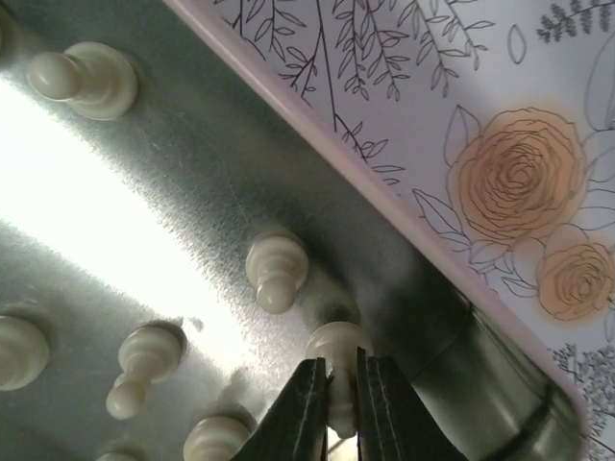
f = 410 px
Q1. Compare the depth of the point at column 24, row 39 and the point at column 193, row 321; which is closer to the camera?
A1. The point at column 24, row 39 is nearer.

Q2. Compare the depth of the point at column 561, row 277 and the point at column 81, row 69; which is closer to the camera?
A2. The point at column 81, row 69 is nearer.

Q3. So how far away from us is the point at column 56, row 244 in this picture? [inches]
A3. That's 4 inches.

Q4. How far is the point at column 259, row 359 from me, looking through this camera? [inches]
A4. Maybe 5 inches.

